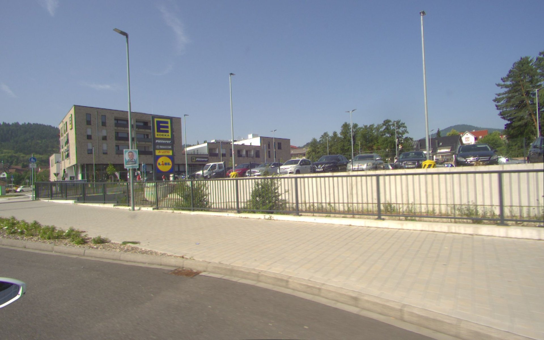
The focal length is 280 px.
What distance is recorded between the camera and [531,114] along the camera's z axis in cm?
6051

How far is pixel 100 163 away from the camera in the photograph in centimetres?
6452

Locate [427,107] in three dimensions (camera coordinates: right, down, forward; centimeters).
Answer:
(804, -338, 1445)

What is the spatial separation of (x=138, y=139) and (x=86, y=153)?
11.5 meters

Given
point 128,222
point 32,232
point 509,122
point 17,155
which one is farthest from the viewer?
point 509,122

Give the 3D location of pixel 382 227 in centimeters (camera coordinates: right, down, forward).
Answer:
(274, 126, 690)

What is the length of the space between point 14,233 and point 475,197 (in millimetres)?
17321

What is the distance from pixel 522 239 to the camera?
5.40m

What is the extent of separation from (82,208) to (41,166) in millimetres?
10509

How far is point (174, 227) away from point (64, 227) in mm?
3801

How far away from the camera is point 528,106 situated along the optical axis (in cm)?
5752

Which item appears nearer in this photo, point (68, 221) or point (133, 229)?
point (133, 229)

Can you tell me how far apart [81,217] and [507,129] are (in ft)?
269

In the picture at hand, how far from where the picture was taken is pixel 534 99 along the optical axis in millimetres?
58865

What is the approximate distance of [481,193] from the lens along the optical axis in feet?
42.2

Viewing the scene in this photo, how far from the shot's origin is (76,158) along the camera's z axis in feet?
201

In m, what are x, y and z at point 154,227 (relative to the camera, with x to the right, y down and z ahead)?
(-3.54, 1.49, 8.35)

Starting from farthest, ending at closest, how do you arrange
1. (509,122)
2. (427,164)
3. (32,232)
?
1. (509,122)
2. (427,164)
3. (32,232)

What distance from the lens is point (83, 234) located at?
24.4 feet

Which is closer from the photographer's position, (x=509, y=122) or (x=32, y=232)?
(x=32, y=232)

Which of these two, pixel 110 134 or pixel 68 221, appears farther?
pixel 110 134

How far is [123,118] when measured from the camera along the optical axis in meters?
68.4

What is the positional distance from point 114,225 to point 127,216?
7.32 ft
